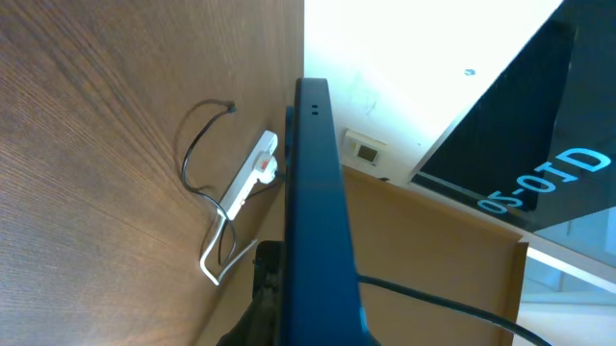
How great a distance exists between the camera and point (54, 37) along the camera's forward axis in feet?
0.707

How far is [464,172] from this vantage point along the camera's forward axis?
35.23 inches

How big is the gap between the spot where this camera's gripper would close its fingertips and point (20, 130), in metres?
0.247

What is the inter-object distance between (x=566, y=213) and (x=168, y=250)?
40.48 inches

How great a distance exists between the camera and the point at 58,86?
231mm

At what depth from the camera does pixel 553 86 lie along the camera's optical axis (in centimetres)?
56.1

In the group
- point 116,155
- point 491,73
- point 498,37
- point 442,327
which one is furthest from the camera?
point 442,327

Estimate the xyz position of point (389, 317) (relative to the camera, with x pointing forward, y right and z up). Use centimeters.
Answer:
(86.3, 22.4, -40.1)

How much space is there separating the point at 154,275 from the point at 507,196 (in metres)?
0.940

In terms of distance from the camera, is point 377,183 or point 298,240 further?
point 377,183

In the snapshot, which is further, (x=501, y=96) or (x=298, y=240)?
(x=501, y=96)

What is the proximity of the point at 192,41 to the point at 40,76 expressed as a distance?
16.7cm

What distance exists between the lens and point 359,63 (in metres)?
0.667

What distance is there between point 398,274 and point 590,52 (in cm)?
67.1

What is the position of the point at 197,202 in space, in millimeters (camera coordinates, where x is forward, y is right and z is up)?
(523, -186, -49)

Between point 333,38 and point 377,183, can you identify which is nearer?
point 333,38

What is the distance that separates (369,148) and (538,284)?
1.437 meters

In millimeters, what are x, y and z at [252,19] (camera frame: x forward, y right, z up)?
(452, -81, 224)

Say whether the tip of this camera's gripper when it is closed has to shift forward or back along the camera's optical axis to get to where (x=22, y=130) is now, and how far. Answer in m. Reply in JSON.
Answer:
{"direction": "forward", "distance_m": 0.125}

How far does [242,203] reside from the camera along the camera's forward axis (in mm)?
653

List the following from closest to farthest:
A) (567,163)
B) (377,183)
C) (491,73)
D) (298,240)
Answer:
(298,240)
(491,73)
(567,163)
(377,183)

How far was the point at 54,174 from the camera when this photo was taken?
25.6cm

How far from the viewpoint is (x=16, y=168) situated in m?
0.227

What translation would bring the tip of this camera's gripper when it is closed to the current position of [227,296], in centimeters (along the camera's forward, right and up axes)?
(80.5, -23.3, -32.3)

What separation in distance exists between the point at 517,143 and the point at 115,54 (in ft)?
2.607

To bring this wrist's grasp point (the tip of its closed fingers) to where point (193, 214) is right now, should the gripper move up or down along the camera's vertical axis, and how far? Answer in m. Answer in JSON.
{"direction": "down", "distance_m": 0.037}

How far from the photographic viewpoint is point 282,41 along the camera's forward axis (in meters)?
0.580
